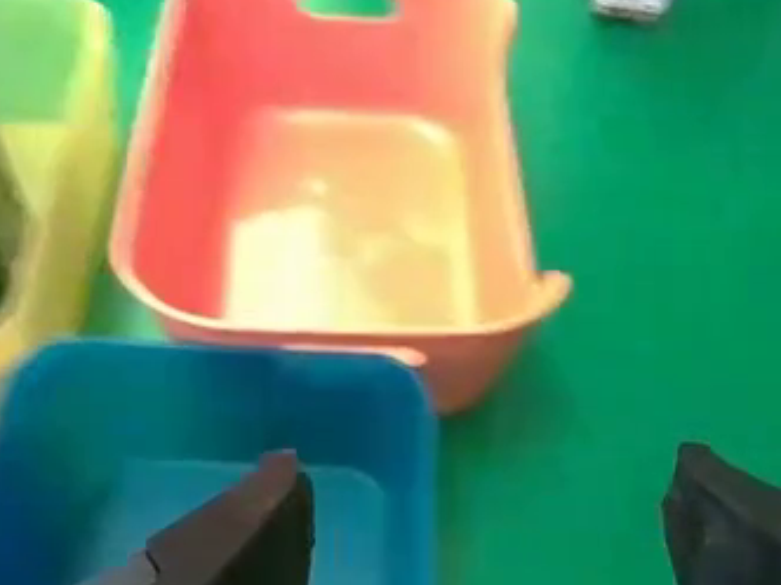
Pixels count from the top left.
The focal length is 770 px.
Operator: Does the blue bin seen at (139, 424) appear on the right-hand side relative to the gripper?
(A) No
(B) Yes
Robot: A
Operator: Ignoring left-right and up-down, how far ahead of the fingers along the approach axis is the blue bin seen at (139, 424)?
(A) 37.9cm
(B) 14.4cm
(C) 23.4cm
Robot: B
Operator: which one closer to gripper, the yellow-green plastic bin seen at (19, 41) or the orange bin seen at (323, 229)?
(A) the orange bin
(B) the yellow-green plastic bin
Robot: A
